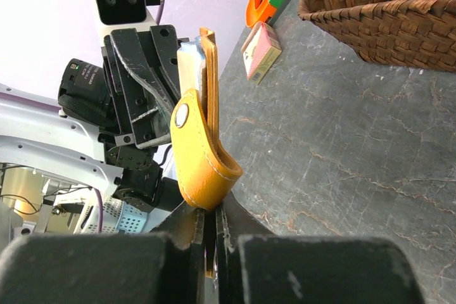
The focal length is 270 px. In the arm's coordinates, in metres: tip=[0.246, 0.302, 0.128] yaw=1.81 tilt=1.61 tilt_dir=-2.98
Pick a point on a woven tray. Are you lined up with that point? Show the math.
Woven tray: pixel (424, 34)
Where the gripper would land, going straight down: (362, 235)
Error right in the image ≈ 0.107 m
Error up in the image ≈ 0.052 m
Image right, in the arm's axes = (cos(yaw), sin(yaw)) = (cos(1.81), sin(1.81)) = (-0.237, 0.972)
Image up, in the arm's axes = (-sin(yaw), cos(yaw)) = (-0.972, -0.237)
Move = error right × image right + error up × image up = 0.107 × (-0.237, 0.972) + 0.052 × (-0.972, -0.237) = (-0.076, 0.092) m
New position = tip + move = (0.246, 0.302) + (-0.076, 0.092) = (0.170, 0.394) m
Length of the move = √((-0.076)² + 0.092²) = 0.119 m
Lined up (within 0.02 m)? 0.119 ≥ 0.02, so no
